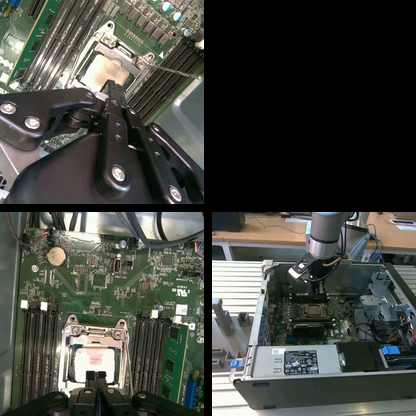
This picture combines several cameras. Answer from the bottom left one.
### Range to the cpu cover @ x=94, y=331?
19.8 cm

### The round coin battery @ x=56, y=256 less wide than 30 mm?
yes

